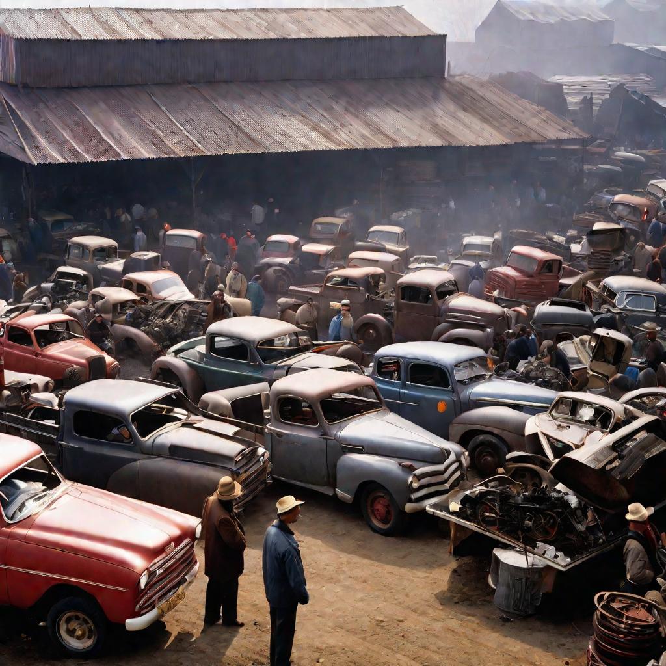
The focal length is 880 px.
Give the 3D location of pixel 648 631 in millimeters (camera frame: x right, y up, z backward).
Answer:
(2464, -2337, -6848)

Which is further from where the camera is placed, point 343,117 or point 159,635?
point 343,117

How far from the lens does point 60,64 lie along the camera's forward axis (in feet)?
93.0

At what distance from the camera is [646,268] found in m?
21.3

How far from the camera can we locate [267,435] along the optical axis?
35.5 feet

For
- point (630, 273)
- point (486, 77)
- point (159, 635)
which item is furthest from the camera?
point (486, 77)

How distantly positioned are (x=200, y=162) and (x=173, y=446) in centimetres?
2278

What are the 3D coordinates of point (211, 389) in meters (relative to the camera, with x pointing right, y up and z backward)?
(-1.84, -0.86, -13.20)

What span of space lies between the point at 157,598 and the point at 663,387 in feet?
26.4

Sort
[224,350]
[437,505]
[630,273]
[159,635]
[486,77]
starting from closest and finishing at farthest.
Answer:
[159,635] < [437,505] < [224,350] < [630,273] < [486,77]

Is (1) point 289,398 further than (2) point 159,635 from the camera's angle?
Yes

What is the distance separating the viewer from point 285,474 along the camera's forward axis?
10.7m

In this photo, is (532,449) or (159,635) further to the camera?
(532,449)

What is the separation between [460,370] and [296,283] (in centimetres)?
1096

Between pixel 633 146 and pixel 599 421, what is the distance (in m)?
41.6

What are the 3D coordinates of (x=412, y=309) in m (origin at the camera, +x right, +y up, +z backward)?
(1.49, 0.44, -16.34)

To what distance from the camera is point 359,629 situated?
794 cm

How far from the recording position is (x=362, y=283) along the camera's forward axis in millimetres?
17953

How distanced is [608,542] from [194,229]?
2248cm

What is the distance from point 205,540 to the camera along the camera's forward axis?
7.78 meters

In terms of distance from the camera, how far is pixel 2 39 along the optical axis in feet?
92.2

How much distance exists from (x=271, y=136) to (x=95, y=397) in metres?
20.2

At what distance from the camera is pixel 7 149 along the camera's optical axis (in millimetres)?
24781
